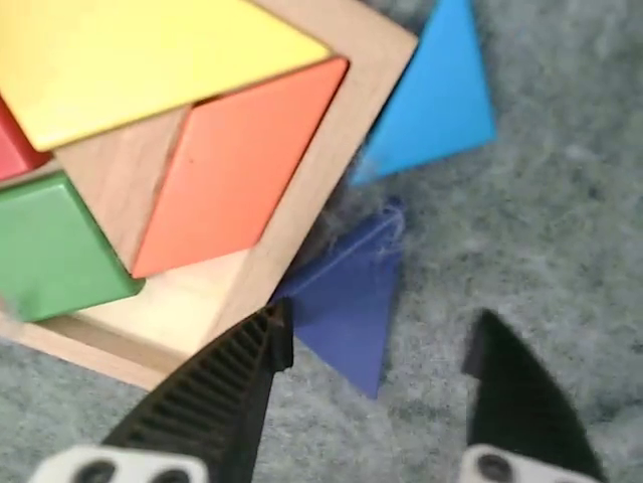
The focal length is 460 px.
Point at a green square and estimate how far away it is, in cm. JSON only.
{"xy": [61, 267], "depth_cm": 11.6}
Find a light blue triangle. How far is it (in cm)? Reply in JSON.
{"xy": [436, 116], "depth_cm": 9.8}
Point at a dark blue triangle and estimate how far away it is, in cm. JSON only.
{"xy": [340, 292], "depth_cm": 12.2}
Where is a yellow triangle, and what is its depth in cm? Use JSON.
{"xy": [90, 65], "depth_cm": 9.4}
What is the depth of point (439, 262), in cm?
12.5
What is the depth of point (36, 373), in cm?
15.1
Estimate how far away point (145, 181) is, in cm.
10.5
